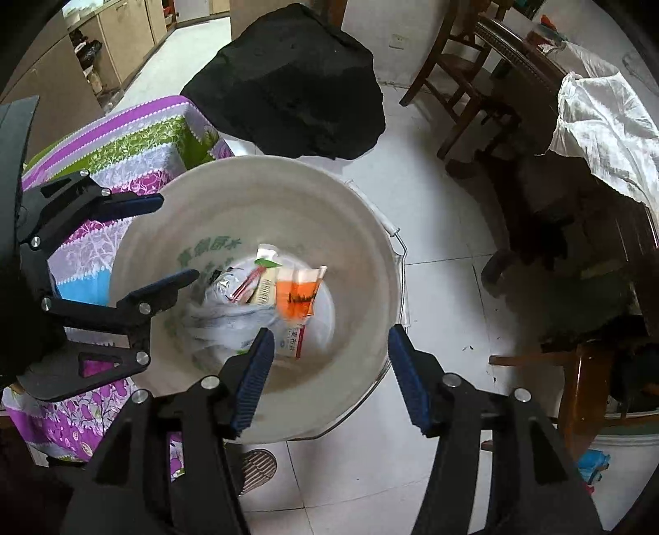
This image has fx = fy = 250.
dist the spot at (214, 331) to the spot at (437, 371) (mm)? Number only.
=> 279
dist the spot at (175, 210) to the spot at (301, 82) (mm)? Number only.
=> 822
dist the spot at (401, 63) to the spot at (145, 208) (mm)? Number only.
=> 1533
